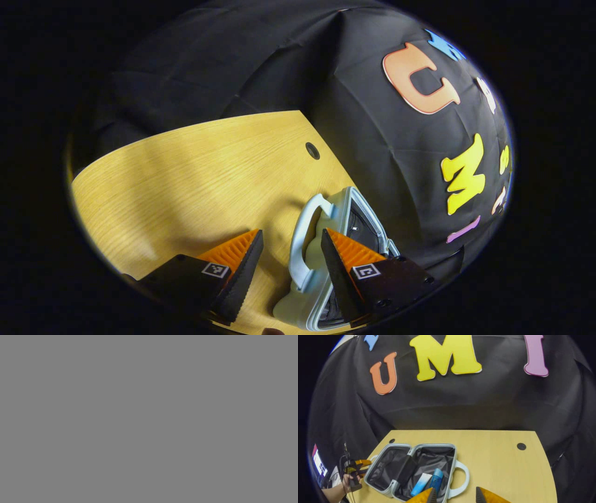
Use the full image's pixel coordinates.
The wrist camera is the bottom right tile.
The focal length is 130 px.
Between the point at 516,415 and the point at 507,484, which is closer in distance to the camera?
the point at 507,484

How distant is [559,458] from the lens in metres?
0.73

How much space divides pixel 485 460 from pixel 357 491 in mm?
730

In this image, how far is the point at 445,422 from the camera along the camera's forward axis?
0.84 metres

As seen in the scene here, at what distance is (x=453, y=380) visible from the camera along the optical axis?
0.68 meters

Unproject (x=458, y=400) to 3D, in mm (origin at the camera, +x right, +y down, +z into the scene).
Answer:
(64, -124, 738)

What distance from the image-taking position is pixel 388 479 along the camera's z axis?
1.626 feet

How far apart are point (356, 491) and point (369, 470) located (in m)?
0.20

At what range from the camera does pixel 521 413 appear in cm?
67.6

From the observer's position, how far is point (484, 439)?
0.70 metres

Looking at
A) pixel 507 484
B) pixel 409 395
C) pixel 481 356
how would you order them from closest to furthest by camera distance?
pixel 507 484
pixel 481 356
pixel 409 395

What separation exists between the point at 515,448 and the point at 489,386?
15.46 inches

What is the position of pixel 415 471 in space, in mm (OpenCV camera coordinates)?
(-151, 266, 538)

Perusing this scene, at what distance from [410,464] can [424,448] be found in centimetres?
13.1

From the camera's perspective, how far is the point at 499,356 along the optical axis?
0.56m

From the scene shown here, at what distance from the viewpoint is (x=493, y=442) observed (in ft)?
2.16

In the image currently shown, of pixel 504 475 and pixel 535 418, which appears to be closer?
pixel 504 475

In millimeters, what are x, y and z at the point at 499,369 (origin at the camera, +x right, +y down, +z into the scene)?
(263, -308, 598)

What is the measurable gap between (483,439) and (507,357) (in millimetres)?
540

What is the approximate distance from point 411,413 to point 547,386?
865 mm

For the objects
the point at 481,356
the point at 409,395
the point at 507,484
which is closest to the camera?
the point at 507,484

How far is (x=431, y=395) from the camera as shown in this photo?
2.489 ft
